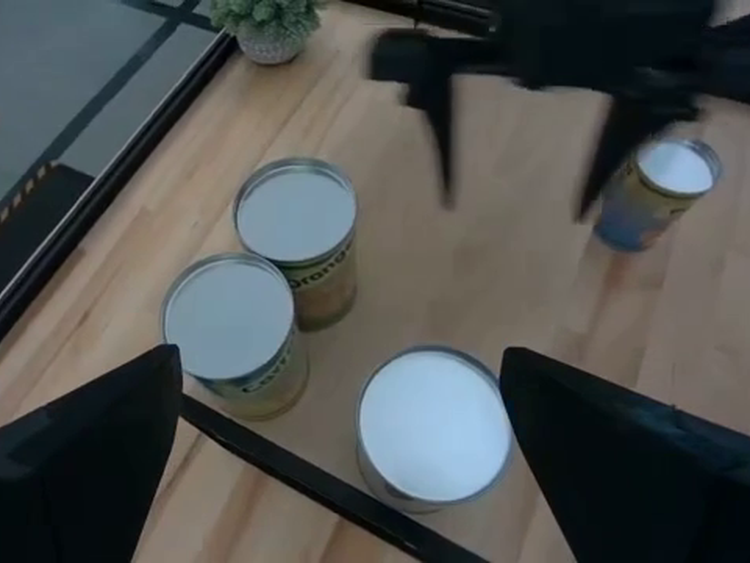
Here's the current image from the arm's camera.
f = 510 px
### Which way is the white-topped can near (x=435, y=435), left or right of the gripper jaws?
Going by the photo, right.

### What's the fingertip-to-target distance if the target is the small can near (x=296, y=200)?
The small can near (x=296, y=200) is 182 mm away.

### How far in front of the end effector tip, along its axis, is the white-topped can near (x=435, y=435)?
Something like 86 mm.

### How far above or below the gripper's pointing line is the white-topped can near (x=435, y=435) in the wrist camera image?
Offset is 79 mm down.

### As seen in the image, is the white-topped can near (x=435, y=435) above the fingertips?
No.

